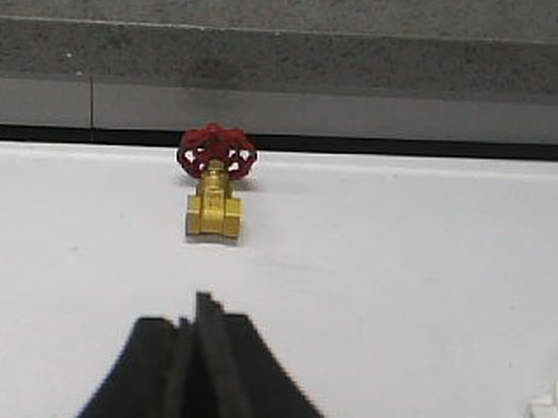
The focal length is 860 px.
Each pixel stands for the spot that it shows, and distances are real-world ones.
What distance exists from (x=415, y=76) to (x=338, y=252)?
13.5 centimetres

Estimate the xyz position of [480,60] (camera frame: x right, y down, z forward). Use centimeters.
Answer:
(13.1, -9.8, 57.7)

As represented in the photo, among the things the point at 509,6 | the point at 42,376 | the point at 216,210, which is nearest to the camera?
the point at 42,376

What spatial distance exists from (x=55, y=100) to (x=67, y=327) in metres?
0.20

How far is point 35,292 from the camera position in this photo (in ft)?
1.57

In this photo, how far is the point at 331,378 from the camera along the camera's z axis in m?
0.45

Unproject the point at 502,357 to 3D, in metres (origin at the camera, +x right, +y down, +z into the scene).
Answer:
(0.119, 0.079, 0.481)

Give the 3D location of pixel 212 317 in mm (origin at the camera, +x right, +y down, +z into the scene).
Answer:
(-9, 15, 120)

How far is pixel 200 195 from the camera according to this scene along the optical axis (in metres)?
0.53

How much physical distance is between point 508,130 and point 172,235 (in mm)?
261

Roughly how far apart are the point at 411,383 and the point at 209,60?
24.5cm

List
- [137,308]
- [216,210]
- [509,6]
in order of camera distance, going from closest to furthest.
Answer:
[137,308] < [216,210] < [509,6]

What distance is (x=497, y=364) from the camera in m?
0.48

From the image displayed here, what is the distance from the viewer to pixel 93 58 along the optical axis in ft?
1.83

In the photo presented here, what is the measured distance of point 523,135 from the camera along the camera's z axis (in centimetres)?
63.9

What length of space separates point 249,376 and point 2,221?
45.6 centimetres

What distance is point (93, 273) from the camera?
496 mm

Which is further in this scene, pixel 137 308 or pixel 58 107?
pixel 58 107

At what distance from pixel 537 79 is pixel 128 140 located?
282 millimetres

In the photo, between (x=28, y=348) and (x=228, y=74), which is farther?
(x=228, y=74)

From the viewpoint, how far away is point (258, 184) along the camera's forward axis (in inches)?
23.01

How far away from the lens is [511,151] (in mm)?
645
